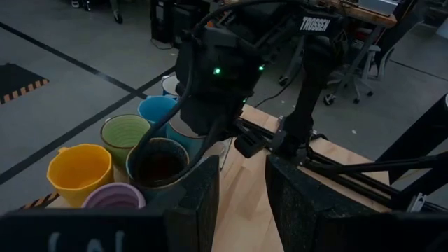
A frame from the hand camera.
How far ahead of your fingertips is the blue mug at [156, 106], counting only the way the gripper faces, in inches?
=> 15.4in
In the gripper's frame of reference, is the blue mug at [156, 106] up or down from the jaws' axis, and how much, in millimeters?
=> down 69mm
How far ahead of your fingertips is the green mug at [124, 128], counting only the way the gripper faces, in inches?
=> 12.4in
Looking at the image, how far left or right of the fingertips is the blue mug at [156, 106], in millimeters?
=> left 164mm
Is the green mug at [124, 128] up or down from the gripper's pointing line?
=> down
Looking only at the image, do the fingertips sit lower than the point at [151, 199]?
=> no
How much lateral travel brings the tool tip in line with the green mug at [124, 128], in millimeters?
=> left 207mm
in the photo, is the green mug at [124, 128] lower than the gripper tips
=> no
